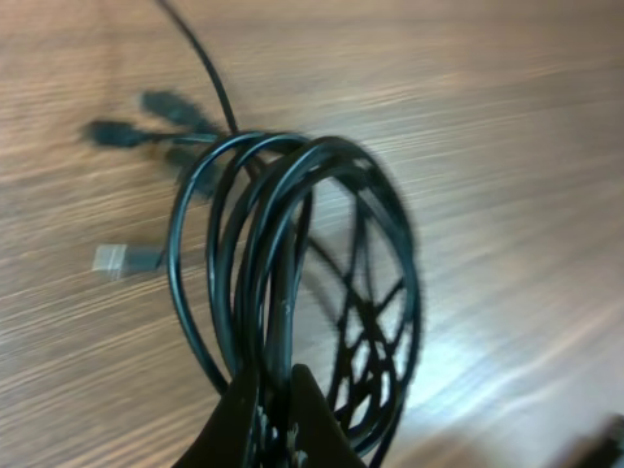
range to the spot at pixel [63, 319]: 18.0 cm
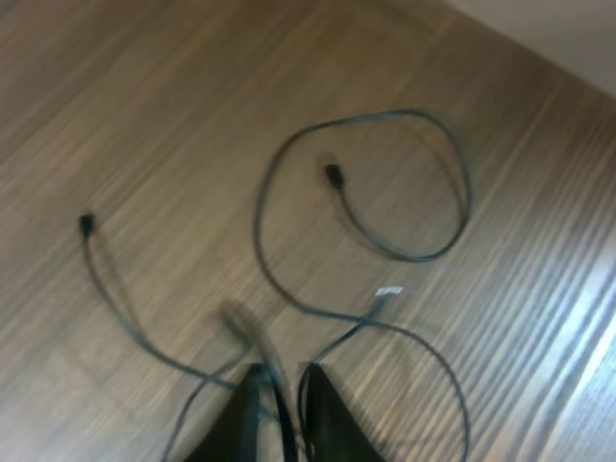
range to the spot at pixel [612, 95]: 41.6 cm
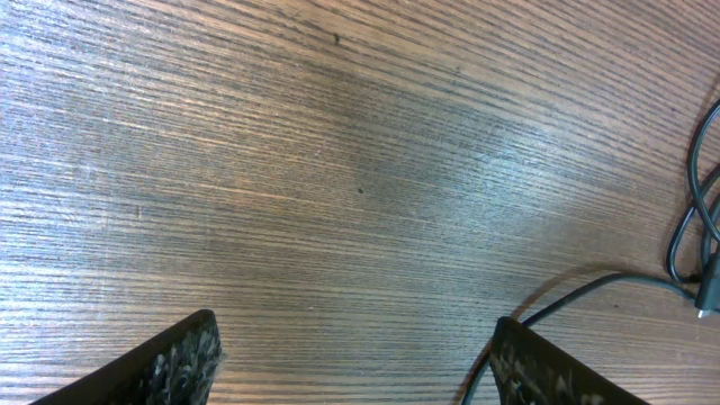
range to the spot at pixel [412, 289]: 15.8 cm
